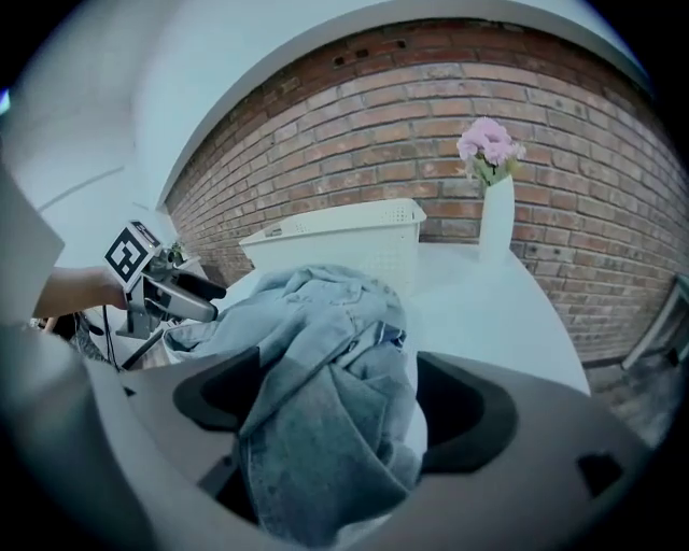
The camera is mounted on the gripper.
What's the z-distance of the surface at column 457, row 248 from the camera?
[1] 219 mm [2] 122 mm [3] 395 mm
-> 3
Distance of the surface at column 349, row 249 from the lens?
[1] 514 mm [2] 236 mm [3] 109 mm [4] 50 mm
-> 2
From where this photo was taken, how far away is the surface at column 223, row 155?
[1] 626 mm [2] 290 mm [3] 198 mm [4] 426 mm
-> 1
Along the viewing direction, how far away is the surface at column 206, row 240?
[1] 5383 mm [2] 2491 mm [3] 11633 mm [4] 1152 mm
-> 4
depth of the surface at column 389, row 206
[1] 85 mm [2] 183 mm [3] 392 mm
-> 3
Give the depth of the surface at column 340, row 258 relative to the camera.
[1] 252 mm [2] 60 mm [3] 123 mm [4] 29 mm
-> 1
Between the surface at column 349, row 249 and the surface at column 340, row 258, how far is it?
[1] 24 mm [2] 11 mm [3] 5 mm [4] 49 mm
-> 1
